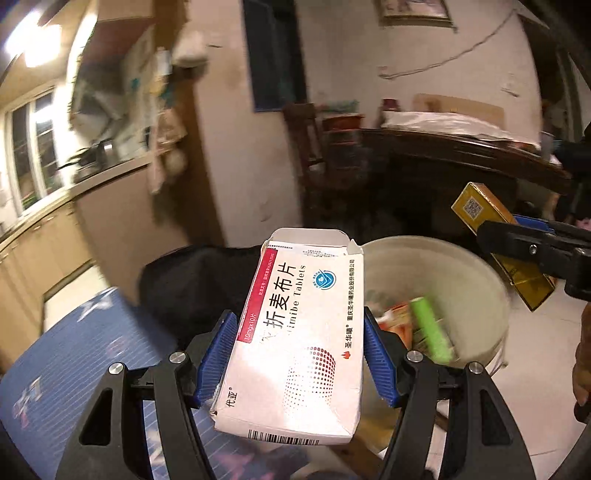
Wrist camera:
Question: Which is the far one, the point at (296, 84) or the point at (468, 133)? Use a full sentence.
Answer: Between the point at (296, 84) and the point at (468, 133), the more distant from the lens is the point at (296, 84).

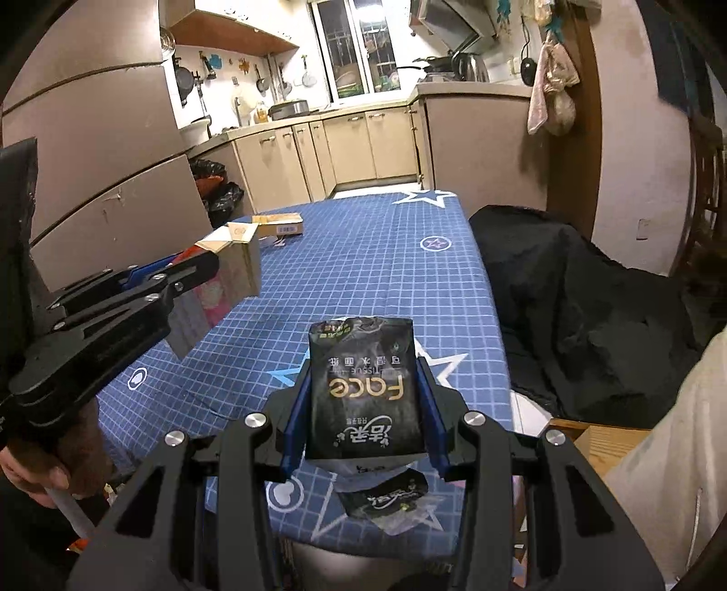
Question: Which is the far one, the point at (171, 234) or the point at (261, 174)? Use a full sentence.
Answer: Between the point at (171, 234) and the point at (261, 174), the more distant from the lens is the point at (261, 174).

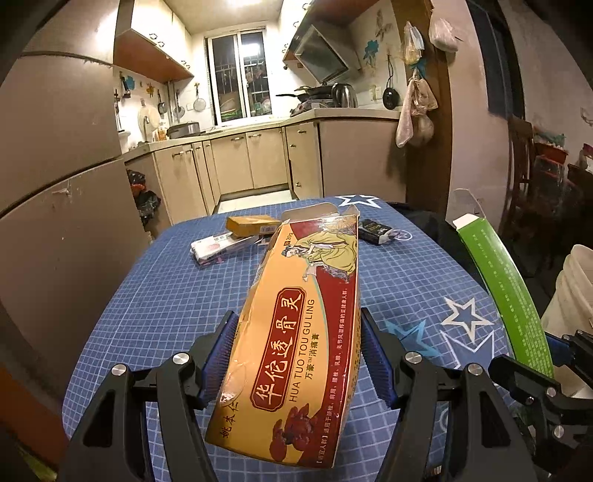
Question: Which is the far one, the point at (413, 424) or the point at (301, 244)? Use a full sentence.
Answer: Between the point at (413, 424) and the point at (301, 244), the more distant from the lens is the point at (301, 244).

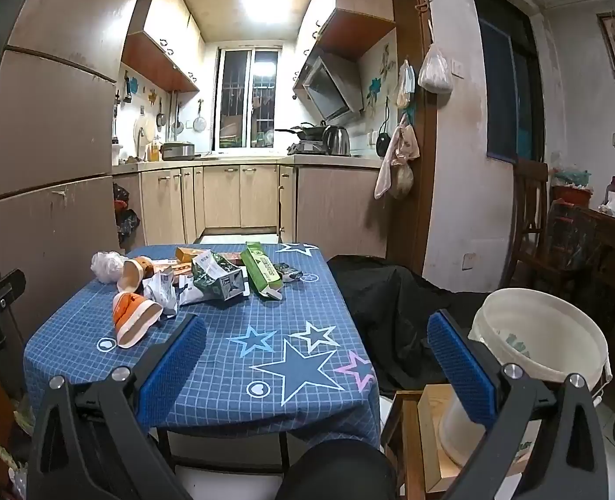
Question: Which is the far one, the point at (347, 278) or the point at (301, 254)? Use a full sentence.
Answer: Between the point at (347, 278) and the point at (301, 254), the more distant from the lens is the point at (347, 278).

